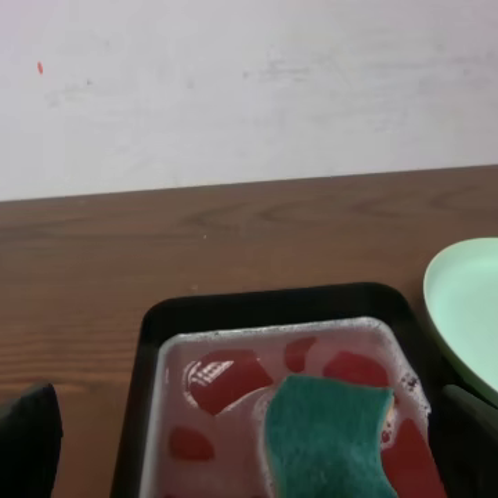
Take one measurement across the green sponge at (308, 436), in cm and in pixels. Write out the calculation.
Physical span: about 6.1 cm
Opposite edges: (264, 436), (379, 436)
Span in the image = 379 - 264 = 115 px
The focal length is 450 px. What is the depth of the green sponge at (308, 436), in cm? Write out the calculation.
Depth = focal length * physical span / span in the image = 450 * 6.1 / 115 = 23.9 cm
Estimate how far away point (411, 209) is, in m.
0.523
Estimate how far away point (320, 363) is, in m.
0.308
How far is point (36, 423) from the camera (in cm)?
8.6
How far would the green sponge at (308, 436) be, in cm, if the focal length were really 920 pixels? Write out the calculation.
Depth = focal length * physical span / span in the image = 920 * 6.1 / 115 = 48.8 cm
